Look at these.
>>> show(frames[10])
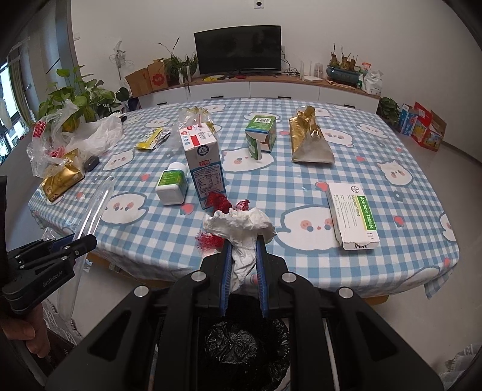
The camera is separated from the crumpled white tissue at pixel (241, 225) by 10.7 centimetres.
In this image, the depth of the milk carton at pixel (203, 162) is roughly 22.4 centimetres.
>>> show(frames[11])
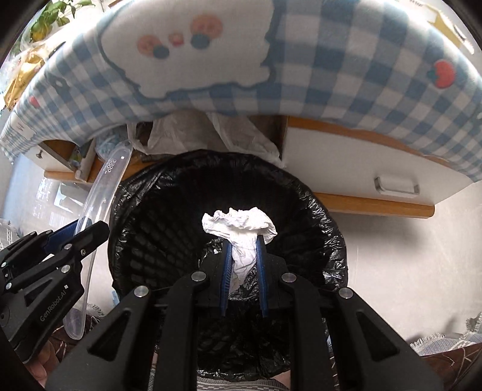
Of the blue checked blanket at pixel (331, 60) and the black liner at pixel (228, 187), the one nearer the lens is the blue checked blanket.
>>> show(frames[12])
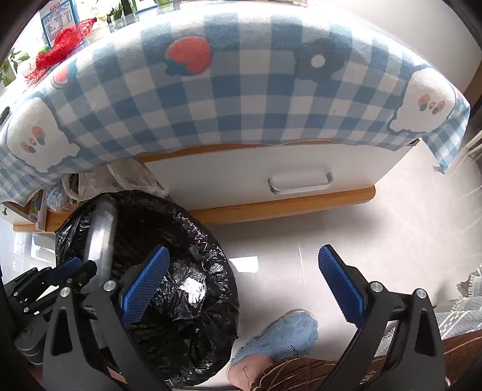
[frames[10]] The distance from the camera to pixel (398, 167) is 32.7 centimetres.
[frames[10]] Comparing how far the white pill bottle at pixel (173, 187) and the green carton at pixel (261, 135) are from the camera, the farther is the green carton.
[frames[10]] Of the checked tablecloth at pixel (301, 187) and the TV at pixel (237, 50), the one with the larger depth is the TV.
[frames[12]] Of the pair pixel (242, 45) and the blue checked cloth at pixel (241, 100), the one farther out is the blue checked cloth at pixel (241, 100).
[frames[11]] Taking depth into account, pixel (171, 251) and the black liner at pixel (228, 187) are 16.3 centimetres apart.
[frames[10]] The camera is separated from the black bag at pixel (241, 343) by 46.5 centimetres.
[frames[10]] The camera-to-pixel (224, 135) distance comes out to 42.7 centimetres.
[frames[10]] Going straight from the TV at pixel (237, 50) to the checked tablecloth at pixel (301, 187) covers 150.9 centimetres.
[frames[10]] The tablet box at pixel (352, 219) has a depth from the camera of 22.3 centimetres.
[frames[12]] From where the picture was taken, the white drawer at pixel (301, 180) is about 26.6 centimetres away.
